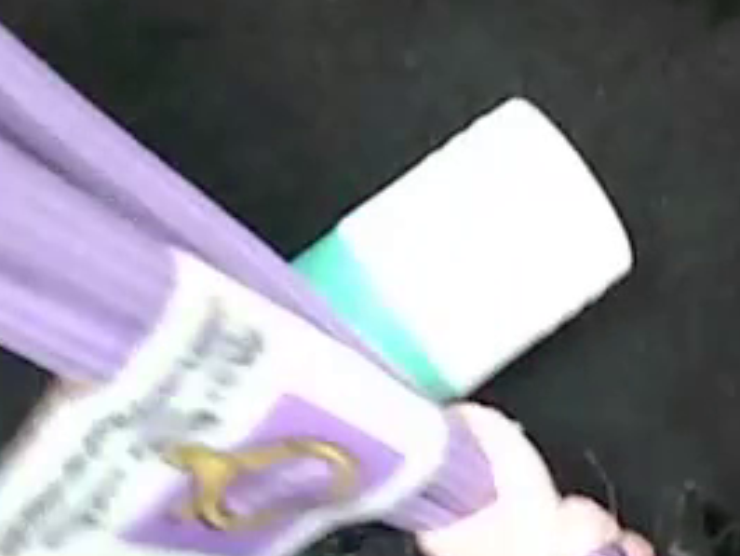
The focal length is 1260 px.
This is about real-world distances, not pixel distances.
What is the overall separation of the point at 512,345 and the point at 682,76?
3.6 centimetres

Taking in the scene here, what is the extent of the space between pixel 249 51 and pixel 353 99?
0.037 ft

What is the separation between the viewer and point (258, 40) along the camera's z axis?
132 mm

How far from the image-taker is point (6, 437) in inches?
5.33

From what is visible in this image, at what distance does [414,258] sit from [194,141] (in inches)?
1.16

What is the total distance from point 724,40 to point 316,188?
0.046 m

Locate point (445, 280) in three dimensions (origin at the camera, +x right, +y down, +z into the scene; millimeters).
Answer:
(7, 0, 117)

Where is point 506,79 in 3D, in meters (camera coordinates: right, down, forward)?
(0.014, -0.021, 0.133)

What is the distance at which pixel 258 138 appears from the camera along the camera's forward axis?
13.3 cm

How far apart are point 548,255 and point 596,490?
0.035m

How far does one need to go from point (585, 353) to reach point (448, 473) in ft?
0.100

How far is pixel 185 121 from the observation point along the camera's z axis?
0.436 feet

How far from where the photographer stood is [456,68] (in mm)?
133

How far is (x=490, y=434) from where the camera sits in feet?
0.393

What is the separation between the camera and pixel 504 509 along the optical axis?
0.120 meters

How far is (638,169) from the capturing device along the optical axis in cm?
13.6

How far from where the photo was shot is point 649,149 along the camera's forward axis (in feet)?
0.444

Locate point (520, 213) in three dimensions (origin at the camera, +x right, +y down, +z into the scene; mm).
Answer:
(14, -6, 117)
